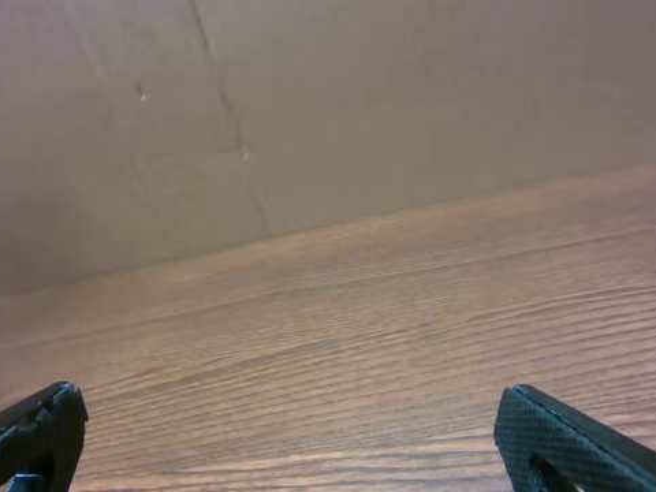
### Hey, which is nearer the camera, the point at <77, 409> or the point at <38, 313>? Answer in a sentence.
In the comparison between the point at <77, 409> and the point at <38, 313>, the closer to the camera is the point at <77, 409>.

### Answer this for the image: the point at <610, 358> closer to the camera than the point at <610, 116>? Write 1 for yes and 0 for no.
1

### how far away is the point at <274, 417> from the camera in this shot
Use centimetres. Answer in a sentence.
From the lens, the point at <274, 417> is about 34.0 cm away.

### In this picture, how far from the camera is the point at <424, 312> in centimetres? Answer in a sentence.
The point at <424, 312> is at a depth of 41.6 cm.

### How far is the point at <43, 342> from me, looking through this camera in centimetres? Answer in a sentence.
Along the camera's viewing axis, the point at <43, 342> is 51.9 cm out.

